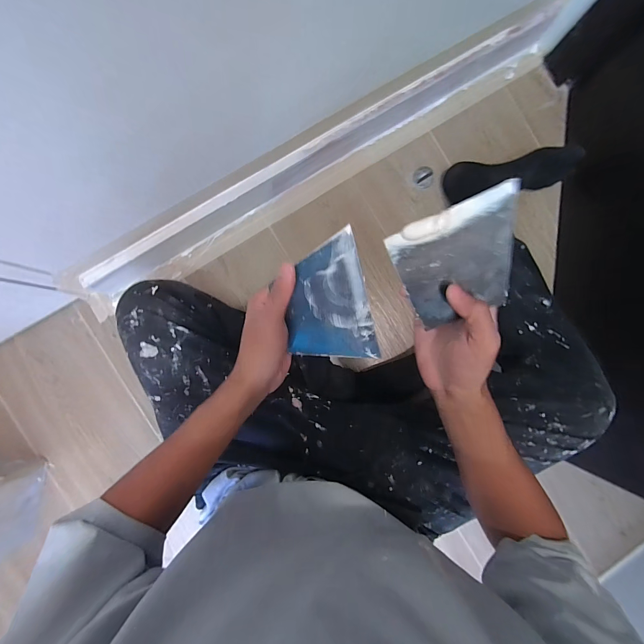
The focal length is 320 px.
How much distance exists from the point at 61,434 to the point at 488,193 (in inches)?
31.04

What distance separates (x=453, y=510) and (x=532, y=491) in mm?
164

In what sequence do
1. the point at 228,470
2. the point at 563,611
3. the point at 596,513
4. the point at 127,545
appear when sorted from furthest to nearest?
1. the point at 596,513
2. the point at 228,470
3. the point at 127,545
4. the point at 563,611

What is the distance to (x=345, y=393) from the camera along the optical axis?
1.858 feet

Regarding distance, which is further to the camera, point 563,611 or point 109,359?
point 109,359

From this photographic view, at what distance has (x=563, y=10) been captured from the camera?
593 mm

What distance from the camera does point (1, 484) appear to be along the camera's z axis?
0.502m

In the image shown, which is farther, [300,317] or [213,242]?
[213,242]

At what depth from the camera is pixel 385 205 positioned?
26.52 inches

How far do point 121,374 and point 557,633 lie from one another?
701 mm

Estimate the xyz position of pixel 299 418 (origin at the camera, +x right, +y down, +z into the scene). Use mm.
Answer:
(-34, 148, 495)

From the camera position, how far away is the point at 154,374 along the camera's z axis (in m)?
0.496

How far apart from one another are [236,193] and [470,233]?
44.3 centimetres

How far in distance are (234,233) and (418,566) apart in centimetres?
60.2

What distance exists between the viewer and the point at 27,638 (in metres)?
0.212

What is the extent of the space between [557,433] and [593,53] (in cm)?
71.0

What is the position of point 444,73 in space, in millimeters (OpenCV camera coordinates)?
(231, -467, 608)

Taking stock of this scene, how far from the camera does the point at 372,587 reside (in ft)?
0.869

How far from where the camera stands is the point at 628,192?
1.973 ft

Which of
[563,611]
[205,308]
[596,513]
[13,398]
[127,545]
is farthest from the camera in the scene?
[596,513]

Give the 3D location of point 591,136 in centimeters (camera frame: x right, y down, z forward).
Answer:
(54.6, -37.6, 65.5)

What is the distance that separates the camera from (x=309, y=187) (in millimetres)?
662

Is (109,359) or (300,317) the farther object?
(109,359)
